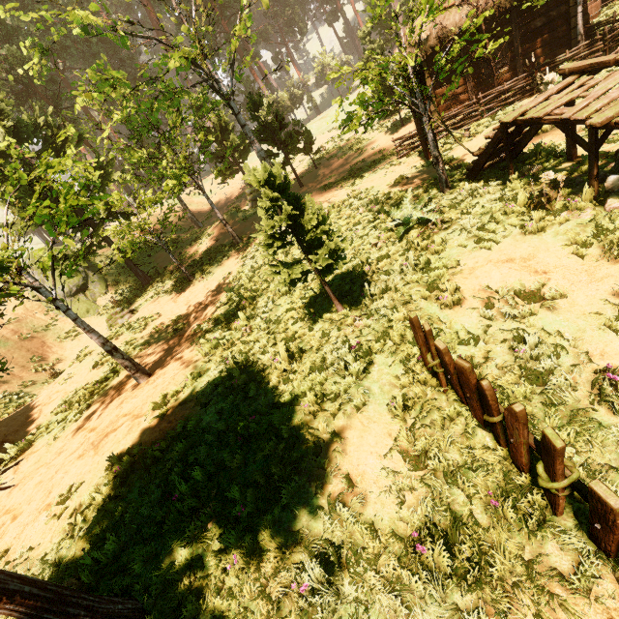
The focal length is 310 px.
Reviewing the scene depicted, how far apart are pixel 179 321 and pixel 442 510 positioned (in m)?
12.3

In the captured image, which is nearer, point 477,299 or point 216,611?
point 216,611

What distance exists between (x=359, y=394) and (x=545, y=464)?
2.63 m

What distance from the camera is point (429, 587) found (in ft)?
10.1

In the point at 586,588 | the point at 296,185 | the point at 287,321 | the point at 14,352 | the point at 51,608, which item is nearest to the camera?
the point at 586,588

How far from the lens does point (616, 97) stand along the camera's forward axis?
5.06 m

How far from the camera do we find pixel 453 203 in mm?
8352

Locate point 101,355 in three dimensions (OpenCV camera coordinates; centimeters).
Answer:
(-879, 194, 1305)

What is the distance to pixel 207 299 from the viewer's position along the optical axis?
46.1 ft

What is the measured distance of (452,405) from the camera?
4375 millimetres

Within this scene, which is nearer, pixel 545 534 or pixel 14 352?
pixel 545 534

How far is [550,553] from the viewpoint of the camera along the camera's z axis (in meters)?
3.04

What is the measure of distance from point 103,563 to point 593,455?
6.37m

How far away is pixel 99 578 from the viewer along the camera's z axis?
4277 mm

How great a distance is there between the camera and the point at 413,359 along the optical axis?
524 centimetres

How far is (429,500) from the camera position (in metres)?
3.70

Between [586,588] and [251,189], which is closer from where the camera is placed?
[586,588]

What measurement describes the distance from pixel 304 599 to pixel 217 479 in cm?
207

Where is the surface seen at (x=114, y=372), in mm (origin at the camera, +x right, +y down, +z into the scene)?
(-7163, 2328, 11375)

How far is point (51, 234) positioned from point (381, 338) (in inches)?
288

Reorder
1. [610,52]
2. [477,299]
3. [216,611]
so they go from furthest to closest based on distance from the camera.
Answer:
1. [610,52]
2. [477,299]
3. [216,611]

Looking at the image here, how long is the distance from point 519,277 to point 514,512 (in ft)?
12.5

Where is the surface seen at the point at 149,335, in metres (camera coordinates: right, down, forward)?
(-6.87, 1.10, 13.29)
